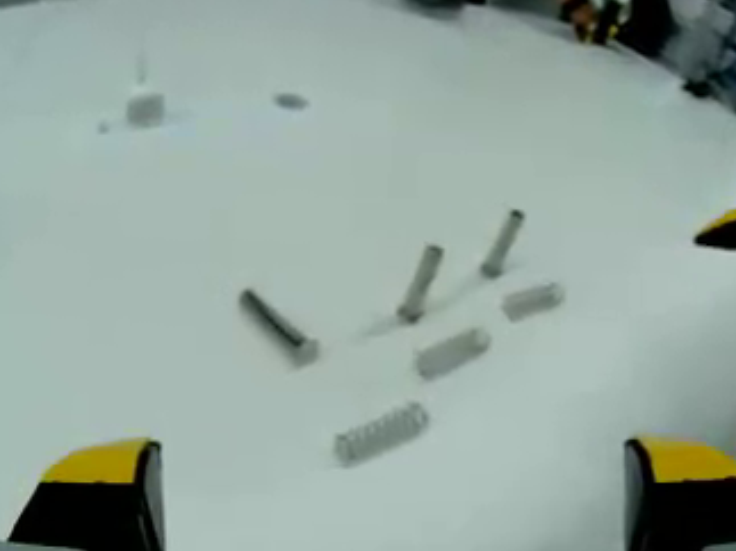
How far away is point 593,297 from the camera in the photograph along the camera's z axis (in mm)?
374

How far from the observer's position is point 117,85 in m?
0.47

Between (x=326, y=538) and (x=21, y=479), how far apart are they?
0.15m

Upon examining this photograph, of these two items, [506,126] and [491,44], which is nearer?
[506,126]

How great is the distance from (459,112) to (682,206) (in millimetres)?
338

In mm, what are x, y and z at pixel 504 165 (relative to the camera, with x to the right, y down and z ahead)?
(151, -121, 509)

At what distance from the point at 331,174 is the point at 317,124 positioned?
9.4 centimetres

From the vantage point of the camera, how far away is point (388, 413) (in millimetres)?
258

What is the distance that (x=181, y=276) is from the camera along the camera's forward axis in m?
0.30

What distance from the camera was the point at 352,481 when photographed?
231 millimetres

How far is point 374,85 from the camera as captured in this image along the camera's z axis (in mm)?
596

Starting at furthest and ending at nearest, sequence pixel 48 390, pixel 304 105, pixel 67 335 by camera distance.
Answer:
pixel 304 105
pixel 67 335
pixel 48 390

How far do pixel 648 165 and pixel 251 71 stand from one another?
0.58 m

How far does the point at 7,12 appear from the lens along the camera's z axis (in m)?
0.61

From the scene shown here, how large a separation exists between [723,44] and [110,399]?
3.41 m

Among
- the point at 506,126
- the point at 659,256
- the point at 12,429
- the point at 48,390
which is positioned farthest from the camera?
the point at 506,126

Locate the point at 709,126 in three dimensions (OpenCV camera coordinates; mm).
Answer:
(875, -358, 967)

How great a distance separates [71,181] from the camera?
0.34 metres

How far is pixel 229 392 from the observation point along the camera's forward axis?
0.25m

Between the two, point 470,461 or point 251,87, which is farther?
point 251,87

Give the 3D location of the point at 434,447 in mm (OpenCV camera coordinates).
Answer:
(35, 96, 254)

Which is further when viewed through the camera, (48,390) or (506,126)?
(506,126)

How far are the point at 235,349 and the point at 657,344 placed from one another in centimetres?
32.3
